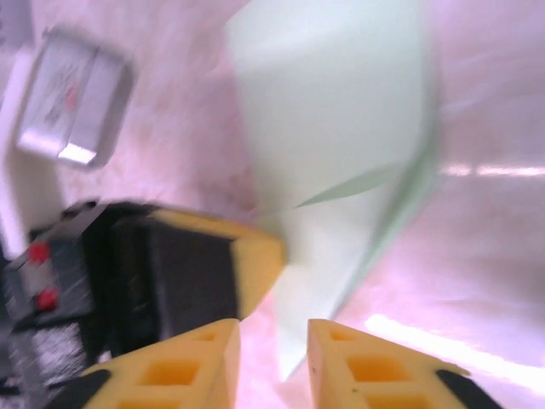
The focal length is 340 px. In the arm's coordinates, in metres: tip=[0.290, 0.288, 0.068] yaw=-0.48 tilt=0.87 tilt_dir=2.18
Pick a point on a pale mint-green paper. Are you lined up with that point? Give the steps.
Pale mint-green paper: pixel (334, 78)
Where the gripper would land if lowered straight down: (380, 286)
Offset right in the picture ≈ -0.022 m
Offset up in the picture ≈ 0.085 m
Picture right, in the arm's axes = (cos(yaw), sin(yaw)) = (cos(-0.48), sin(-0.48)) = (0.887, -0.462)
Picture up, in the arm's axes = (-sin(yaw), cos(yaw)) = (0.462, 0.887)
Move = offset right · picture right + offset up · picture up = -0.022 · (0.887, -0.462) + 0.085 · (0.462, 0.887) = (0.020, 0.086) m
Goal = tip + move = (0.290, 0.288) + (0.020, 0.086) = (0.310, 0.374) m
Distance to move = √(0.020² + 0.086²) = 0.088 m
Lined up (within 0.02 m)? 0.088 ≥ 0.02, so no
